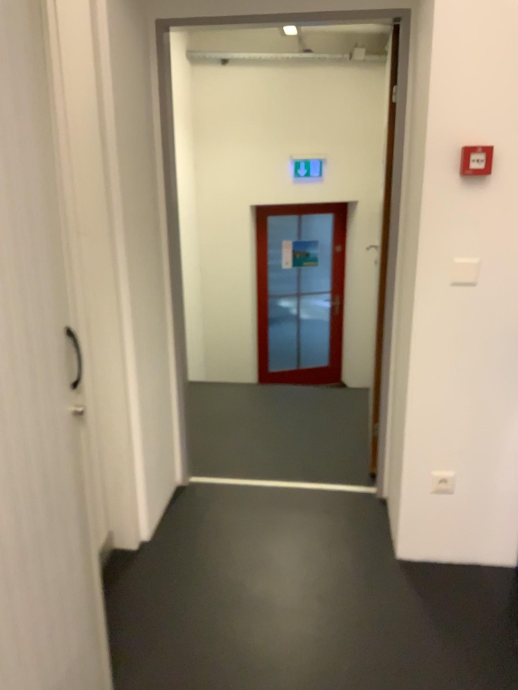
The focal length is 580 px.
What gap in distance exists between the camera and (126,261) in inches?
83.8

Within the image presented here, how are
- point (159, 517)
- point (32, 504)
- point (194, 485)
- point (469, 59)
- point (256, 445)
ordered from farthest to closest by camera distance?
point (256, 445) > point (194, 485) > point (159, 517) > point (469, 59) > point (32, 504)

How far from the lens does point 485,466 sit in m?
2.13

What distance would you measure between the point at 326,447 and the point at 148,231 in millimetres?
1575

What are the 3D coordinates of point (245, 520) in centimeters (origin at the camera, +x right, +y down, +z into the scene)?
(-5, 80, 253)

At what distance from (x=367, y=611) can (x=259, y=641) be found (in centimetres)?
40

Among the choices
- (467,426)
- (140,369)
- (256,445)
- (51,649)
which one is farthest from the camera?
(256,445)

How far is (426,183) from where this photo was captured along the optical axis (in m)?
1.87

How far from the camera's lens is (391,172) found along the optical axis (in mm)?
2299

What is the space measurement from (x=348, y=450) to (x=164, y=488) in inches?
40.5

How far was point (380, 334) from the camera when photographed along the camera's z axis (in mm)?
2602

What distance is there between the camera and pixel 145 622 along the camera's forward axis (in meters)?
1.97

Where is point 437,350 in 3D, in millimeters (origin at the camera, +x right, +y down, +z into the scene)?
(629, 46, 2027)

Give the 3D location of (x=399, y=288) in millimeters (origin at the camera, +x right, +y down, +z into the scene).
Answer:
(566, -196, 2311)

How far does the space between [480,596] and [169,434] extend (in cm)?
143

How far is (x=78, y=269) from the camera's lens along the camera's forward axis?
6.48 ft

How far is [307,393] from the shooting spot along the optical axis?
12.8 ft

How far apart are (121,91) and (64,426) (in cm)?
129

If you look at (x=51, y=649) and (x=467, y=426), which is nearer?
(x=51, y=649)

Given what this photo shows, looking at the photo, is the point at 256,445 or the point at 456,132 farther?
the point at 256,445

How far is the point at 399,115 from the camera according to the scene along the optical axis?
2180mm

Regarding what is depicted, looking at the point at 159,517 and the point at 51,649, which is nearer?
the point at 51,649

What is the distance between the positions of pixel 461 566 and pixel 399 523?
29 cm
